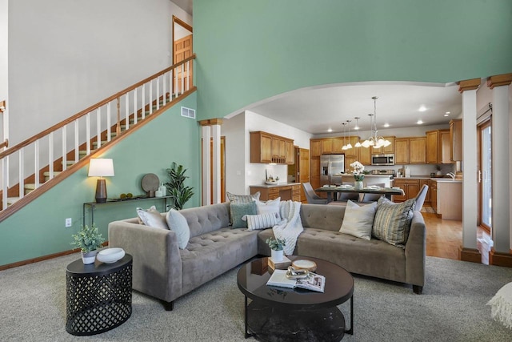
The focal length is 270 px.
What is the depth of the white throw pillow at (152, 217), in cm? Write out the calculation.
Edge pixels: (136, 208), (169, 229)
True size ≈ 40.4 cm
Size in the image = sqrt((169 - 136)^2 + (229 - 208)^2) = 39 px
Depth = focal length * true size / size in the image = 270 * 40.4 / 39 = 279.7 cm
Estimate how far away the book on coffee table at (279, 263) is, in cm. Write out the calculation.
Edge pixels: (268, 264), (291, 262)
True size ≈ 21.0 cm
Size in the image = sqrt((291 - 268)^2 + (264 - 262)^2) = 23 px
Depth = focal length * true size / size in the image = 270 * 21.0 / 23 = 246.5 cm
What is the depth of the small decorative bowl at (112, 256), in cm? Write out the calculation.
Edge pixels: (96, 258), (125, 253)
True size ≈ 24.2 cm
Size in the image = sqrt((125 - 96)^2 + (258 - 253)^2) = 29 px
Depth = focal length * true size / size in the image = 270 * 24.2 / 29 = 225.3 cm
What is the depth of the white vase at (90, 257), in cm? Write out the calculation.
Edge pixels: (80, 253), (97, 253)
True size ≈ 13.5 cm
Size in the image = 97 - 80 = 17 px
Depth = focal length * true size / size in the image = 270 * 13.5 / 17 = 214.4 cm
